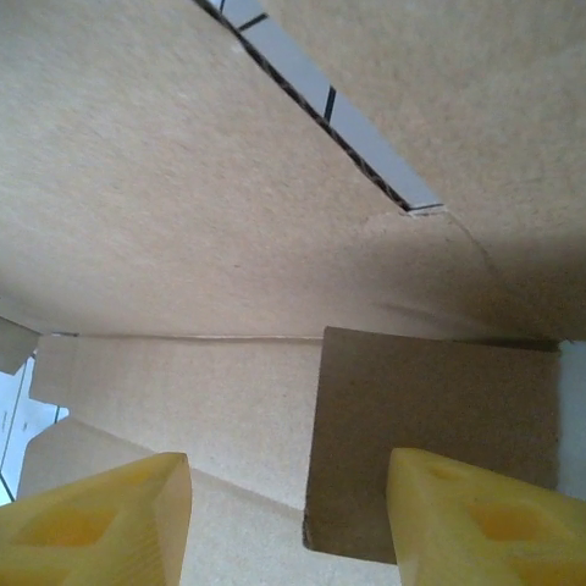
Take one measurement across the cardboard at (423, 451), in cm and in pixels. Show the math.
Physical size ≈ 4.9 cm
Edge pixels: (313, 440), (557, 466)
Apparent size = sqrt((557 - 313)^2 + (466 - 440)^2) = 245 px
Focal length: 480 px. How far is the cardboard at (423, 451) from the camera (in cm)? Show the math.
Depth = focal length * physical size / apparent size = 480 * 4.9 / 245 = 9.6 cm
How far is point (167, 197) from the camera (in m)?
0.087
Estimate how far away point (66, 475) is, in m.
0.278
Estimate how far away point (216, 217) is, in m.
0.089
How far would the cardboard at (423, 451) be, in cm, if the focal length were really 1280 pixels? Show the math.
Depth = focal length * physical size / apparent size = 1280 * 4.9 / 245 = 25.6 cm
